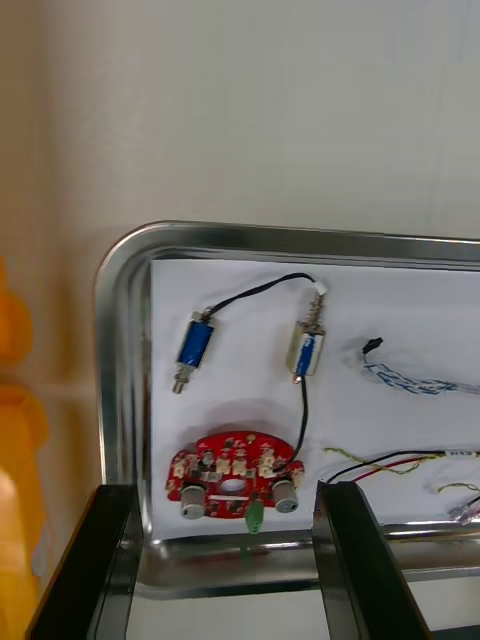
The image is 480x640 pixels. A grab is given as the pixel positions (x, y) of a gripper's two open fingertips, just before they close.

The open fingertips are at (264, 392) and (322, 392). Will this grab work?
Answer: No

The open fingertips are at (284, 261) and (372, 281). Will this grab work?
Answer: No

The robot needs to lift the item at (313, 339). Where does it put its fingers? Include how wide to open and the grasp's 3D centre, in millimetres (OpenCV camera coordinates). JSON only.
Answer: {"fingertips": [[274, 339], [334, 345]], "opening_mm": 39, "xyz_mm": [46, 20, 245]}

